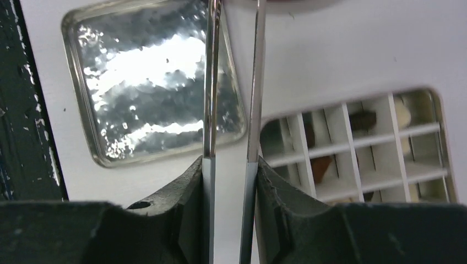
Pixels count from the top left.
sideways alignment to the shiny silver tray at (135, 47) ... left: 0.112 m
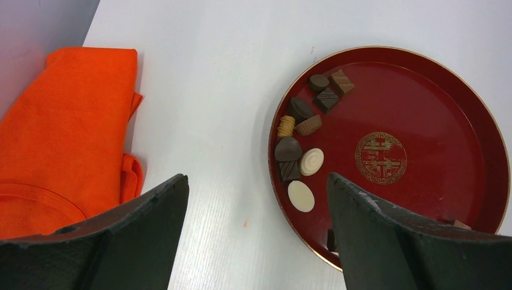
sideways alignment to the red plate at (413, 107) ... right: 0.218 m
